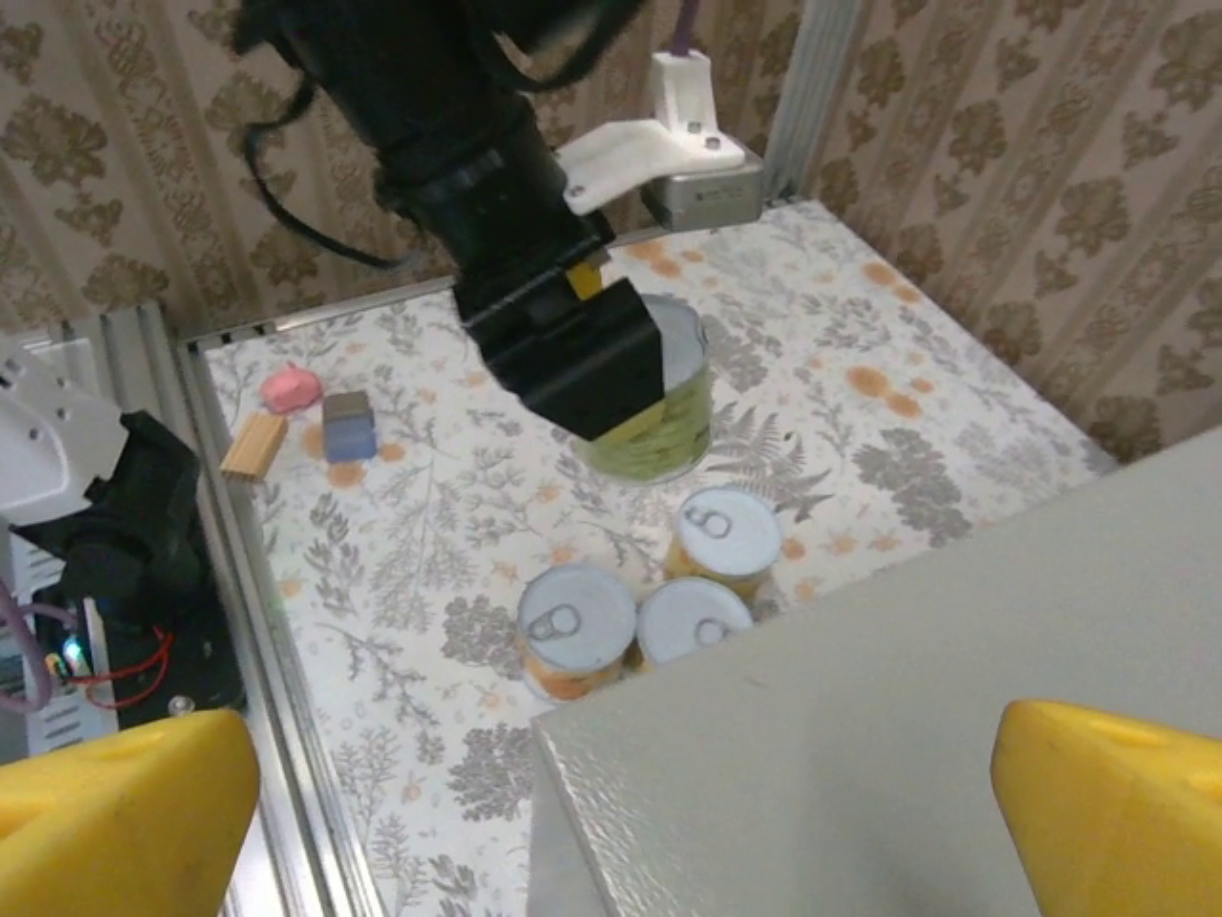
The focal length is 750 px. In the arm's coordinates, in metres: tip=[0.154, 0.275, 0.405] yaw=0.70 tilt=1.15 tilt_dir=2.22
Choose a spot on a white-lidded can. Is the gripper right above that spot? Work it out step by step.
White-lidded can: at (575, 610)
Going straight down, the gripper lands at: (598, 832)
Offset right in the image ≈ 0.009 m, ignoring height (the point only appears left of the landing spot because of the viewpoint)
Offset up in the image ≈ 0.199 m
Image right, in the arm's axes = (cos(yaw), sin(yaw)) = (cos(0.70), sin(0.70)) = (0.765, 0.644)
Image up, in the arm's axes = (-sin(yaw), cos(yaw)) = (-0.644, 0.765)
Move = offset right * image right + offset up * image up = 0.009 * (0.765, 0.644) + 0.199 * (-0.644, 0.765) = (-0.121, 0.158) m
Goal = tip + move = (0.154, 0.275) + (-0.121, 0.158) = (0.033, 0.433) m
Distance to move = sqrt((-0.121)^2 + 0.158^2) = 0.199 m
Lined up (within 0.02 m)? 0.199 >= 0.02, so no
